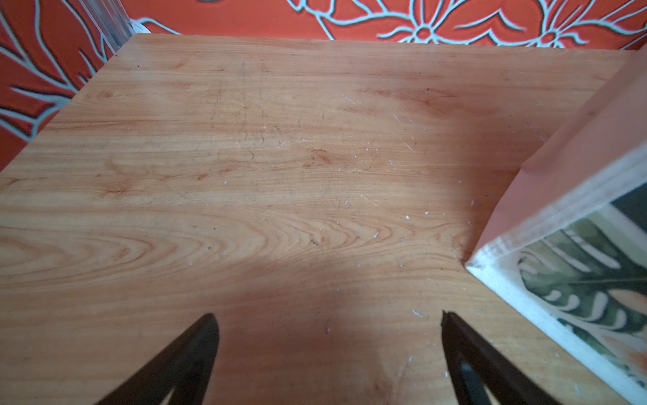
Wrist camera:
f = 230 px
I want to know the distance between the gripper fingertips and the canvas bag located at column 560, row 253.
about 134 millimeters
